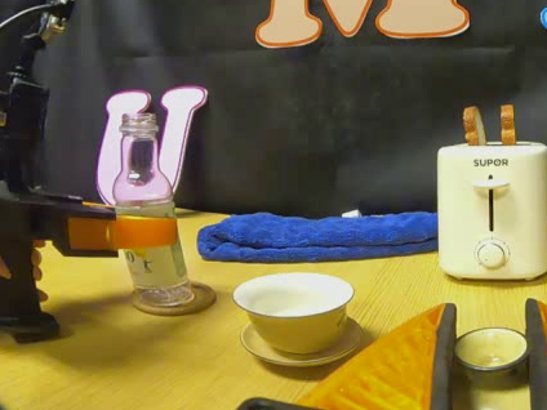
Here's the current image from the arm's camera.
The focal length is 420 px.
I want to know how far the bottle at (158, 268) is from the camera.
Somewhere near 16.2 inches.
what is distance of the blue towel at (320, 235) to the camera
I'd say 23.2 inches.
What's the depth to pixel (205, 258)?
It's roughly 23.8 inches from the lens.
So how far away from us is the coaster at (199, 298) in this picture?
It's roughly 17.6 inches from the lens.
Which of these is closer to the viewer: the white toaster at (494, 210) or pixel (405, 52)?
Looks like the white toaster at (494, 210).
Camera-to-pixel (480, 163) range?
It's roughly 15.2 inches from the lens.
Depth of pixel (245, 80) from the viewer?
Looks like 31.4 inches.
